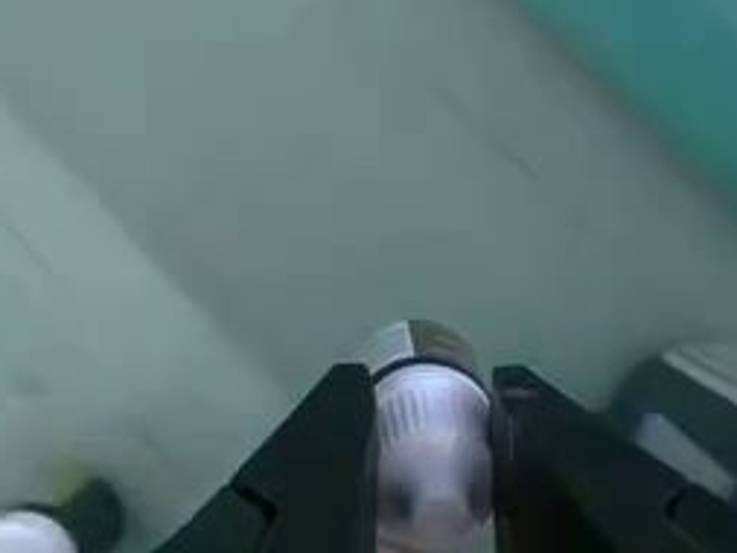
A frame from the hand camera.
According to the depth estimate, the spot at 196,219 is 6.7 in from the camera.
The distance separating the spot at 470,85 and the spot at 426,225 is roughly 1.0 in.
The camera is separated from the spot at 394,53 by 6.6 in.
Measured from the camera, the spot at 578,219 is 6.6 in away.
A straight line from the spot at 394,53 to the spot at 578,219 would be 1.7 in long.
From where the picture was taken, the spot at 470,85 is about 6.6 in away.
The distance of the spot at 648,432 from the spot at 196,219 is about 3.4 in.
